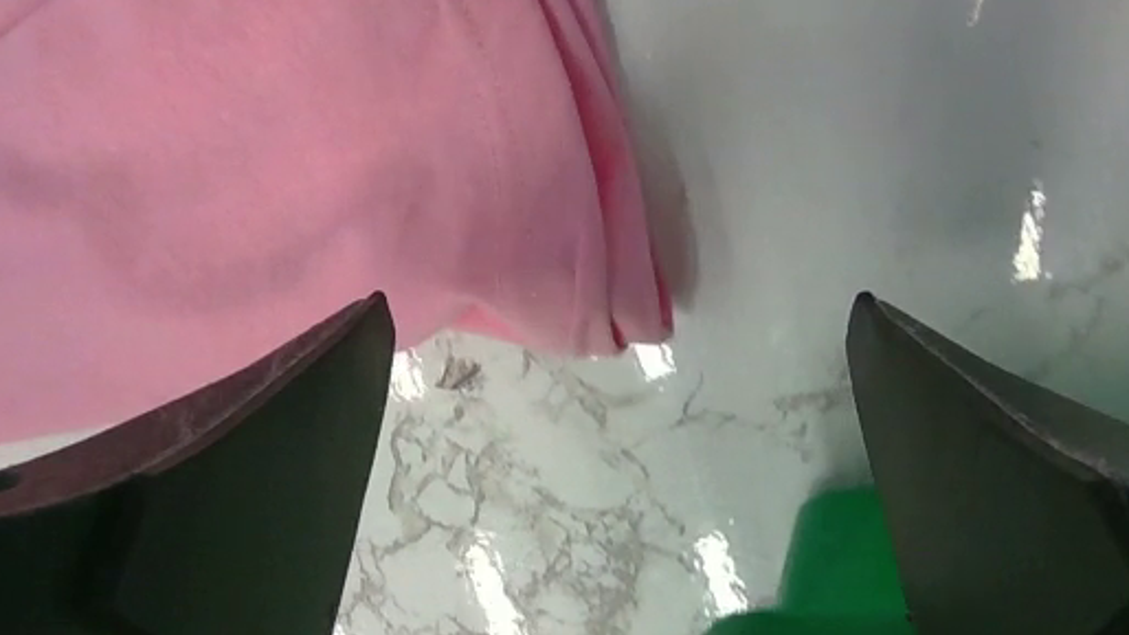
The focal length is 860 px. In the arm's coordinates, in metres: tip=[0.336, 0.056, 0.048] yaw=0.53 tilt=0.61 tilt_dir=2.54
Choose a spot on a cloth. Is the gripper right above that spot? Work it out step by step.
Cloth: pixel (273, 67)
Spot straight below the gripper: (663, 255)
Gap right in the picture ≈ -0.090 m
Gap up in the picture ≈ 0.036 m
Picture right, in the arm's axes = (cos(yaw), sin(yaw)) = (cos(0.53), sin(0.53)) = (0.863, 0.506)
Picture up, in the arm's axes = (-sin(yaw), cos(yaw)) = (-0.506, 0.863)
Move = gap right × picture right + gap up × picture up = -0.090 × (0.863, 0.506) + 0.036 × (-0.506, 0.863) = (-0.096, -0.014) m
New position = tip + move = (0.336, 0.056) + (-0.096, -0.014) = (0.240, 0.042) m
Distance to move = √((-0.096)² + (-0.014)²) = 0.097 m
Lined up (within 0.02 m)? 0.097 ≥ 0.02, so no
